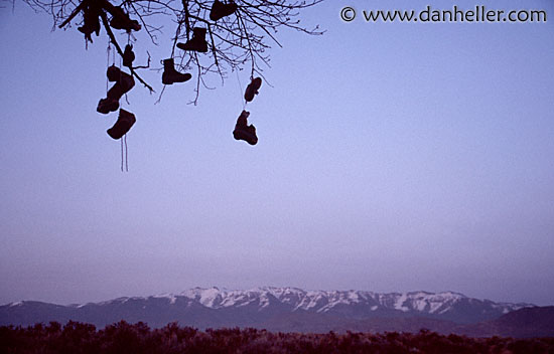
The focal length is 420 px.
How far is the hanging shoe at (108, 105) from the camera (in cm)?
501.6
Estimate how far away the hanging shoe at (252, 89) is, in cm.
562.3
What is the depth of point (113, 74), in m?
5.203
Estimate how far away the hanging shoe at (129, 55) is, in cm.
558.2
